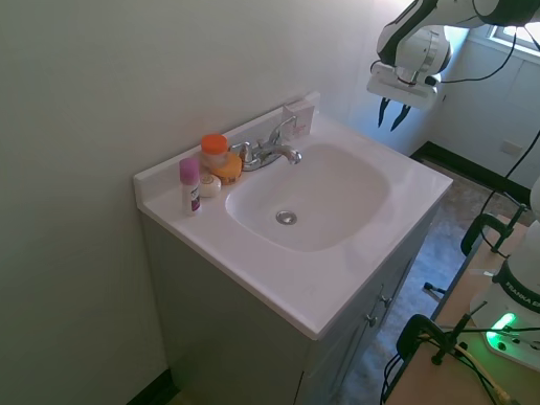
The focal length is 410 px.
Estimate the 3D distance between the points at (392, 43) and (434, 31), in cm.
12.5
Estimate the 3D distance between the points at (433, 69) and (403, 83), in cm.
13.9
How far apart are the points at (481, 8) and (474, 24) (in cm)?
5.2
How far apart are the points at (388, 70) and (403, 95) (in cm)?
8.2
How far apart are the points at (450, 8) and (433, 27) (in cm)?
20.4
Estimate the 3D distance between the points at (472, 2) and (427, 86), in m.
0.373
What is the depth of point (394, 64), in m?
0.994
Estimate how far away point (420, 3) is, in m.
0.848
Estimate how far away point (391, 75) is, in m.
1.139
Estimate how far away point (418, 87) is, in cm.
113.5
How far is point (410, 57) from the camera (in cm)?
97.4
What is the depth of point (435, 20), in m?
0.831
